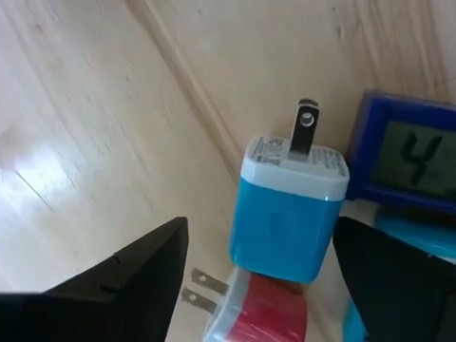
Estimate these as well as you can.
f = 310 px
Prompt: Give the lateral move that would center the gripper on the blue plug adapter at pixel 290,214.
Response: right: 0.6 cm

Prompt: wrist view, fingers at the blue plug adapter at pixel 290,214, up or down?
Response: up

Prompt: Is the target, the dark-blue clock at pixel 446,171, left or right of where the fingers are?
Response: right

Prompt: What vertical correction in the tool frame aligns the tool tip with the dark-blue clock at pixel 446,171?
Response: up: 2.3 cm

